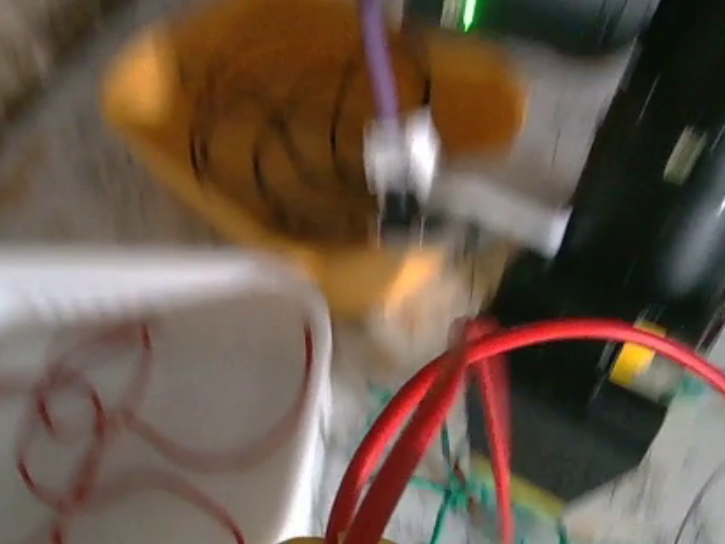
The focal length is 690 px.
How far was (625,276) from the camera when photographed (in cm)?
22.1

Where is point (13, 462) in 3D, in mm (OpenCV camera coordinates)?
(-183, 100, 340)

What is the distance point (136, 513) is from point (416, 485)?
0.442 ft

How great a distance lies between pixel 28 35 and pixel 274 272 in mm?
376

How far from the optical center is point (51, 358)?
0.376 meters

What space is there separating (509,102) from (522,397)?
0.195 metres

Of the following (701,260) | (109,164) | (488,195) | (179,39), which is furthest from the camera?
(109,164)

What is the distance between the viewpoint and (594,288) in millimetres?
221

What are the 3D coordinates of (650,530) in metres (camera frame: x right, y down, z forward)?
(0.118, 0.106, 0.279)

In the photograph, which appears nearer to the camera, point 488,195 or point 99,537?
point 488,195

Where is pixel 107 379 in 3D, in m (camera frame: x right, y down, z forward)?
(-0.139, 0.059, 0.362)

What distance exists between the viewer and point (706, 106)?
7.51 inches

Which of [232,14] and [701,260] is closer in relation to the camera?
[701,260]

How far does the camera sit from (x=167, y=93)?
46.0 centimetres

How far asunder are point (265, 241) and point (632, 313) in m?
0.167

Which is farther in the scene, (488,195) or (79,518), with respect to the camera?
(79,518)

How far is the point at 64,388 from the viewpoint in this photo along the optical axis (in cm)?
36.3

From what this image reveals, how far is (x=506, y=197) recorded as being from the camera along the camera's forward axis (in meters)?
0.245

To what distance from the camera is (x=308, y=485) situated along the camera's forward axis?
281 millimetres

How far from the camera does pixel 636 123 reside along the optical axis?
20.6cm

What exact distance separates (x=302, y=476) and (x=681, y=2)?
7.66 inches

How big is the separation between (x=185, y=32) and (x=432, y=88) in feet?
0.549

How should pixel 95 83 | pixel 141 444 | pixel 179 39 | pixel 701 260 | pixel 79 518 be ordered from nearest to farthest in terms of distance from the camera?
pixel 701 260 → pixel 79 518 → pixel 141 444 → pixel 179 39 → pixel 95 83
